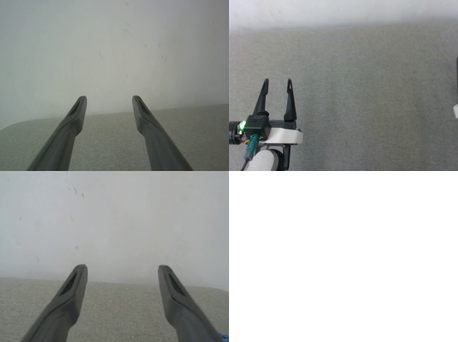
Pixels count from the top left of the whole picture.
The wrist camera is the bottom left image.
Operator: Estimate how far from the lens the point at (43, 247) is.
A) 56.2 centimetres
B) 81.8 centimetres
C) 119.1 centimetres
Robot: A
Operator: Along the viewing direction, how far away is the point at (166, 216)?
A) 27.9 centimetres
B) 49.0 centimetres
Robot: B
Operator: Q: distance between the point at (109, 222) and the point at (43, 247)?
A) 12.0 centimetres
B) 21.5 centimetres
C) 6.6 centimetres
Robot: B
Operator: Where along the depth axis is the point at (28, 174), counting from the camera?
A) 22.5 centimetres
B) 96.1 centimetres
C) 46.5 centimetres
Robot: C
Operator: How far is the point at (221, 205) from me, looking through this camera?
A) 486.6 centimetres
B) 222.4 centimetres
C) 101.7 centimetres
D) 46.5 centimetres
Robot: D
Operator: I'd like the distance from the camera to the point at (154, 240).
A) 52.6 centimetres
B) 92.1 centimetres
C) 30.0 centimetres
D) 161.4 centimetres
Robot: A
